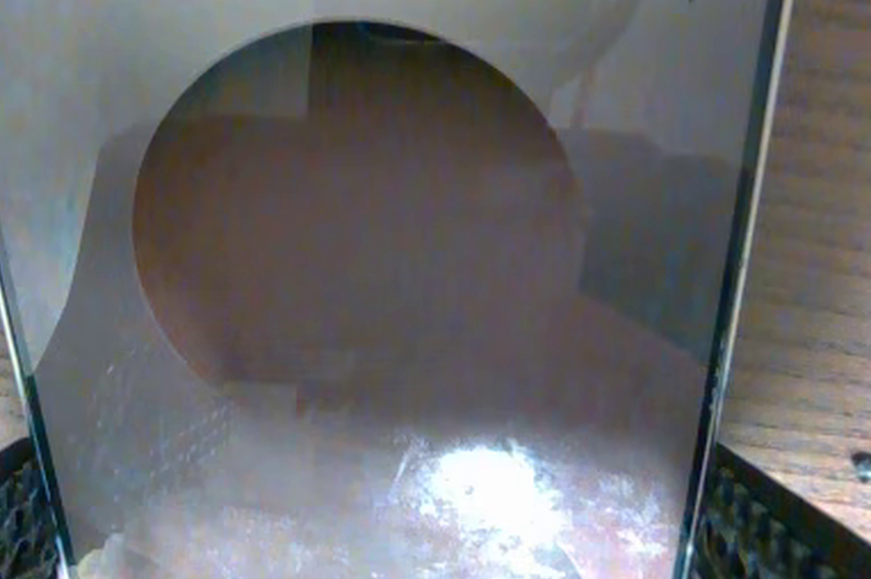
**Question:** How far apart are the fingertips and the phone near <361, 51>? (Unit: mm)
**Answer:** 55mm.

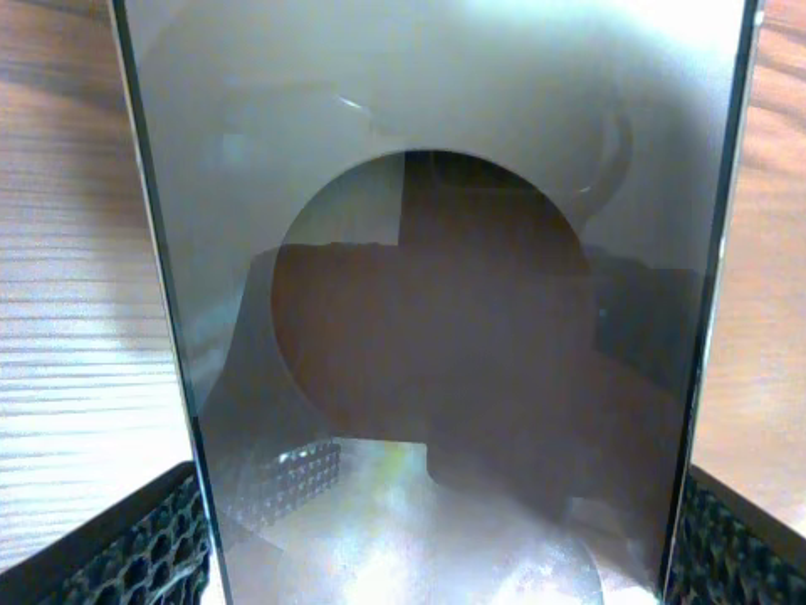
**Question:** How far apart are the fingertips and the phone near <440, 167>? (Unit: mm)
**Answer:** 57mm.

